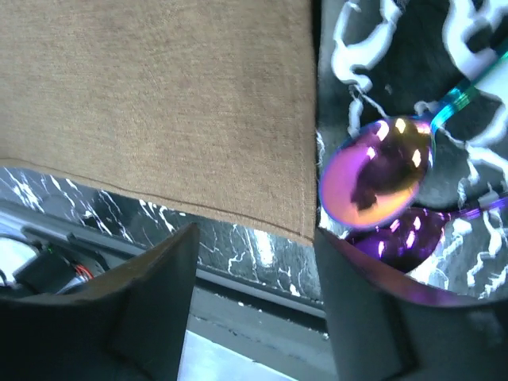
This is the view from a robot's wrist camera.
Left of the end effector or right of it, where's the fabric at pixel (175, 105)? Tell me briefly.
Left, no doubt.
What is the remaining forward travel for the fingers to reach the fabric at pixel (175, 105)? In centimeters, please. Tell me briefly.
Approximately 7.7 cm.
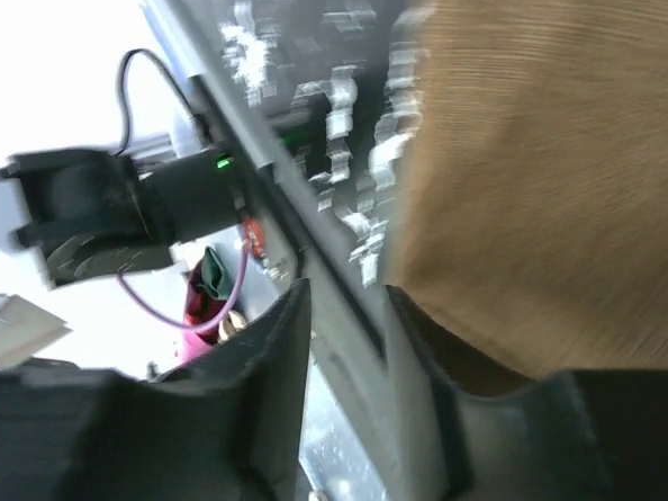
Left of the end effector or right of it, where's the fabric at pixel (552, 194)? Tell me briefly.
Right, no doubt.
